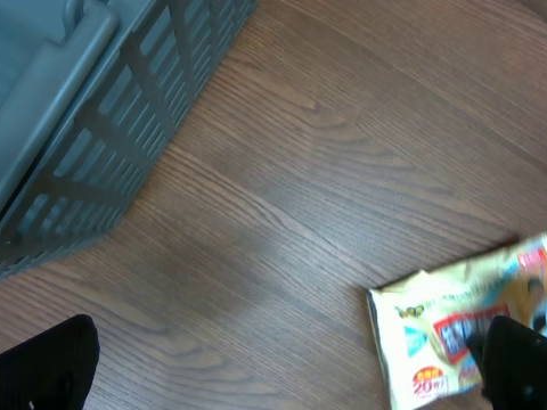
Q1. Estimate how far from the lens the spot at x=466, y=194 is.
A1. 41.6 cm.

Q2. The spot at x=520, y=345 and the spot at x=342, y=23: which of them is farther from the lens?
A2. The spot at x=342, y=23.

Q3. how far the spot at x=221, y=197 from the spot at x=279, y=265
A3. 9.4 cm.

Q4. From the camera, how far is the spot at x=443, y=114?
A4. 42.2 cm.

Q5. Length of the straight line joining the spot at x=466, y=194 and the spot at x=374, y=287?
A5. 15.3 cm.

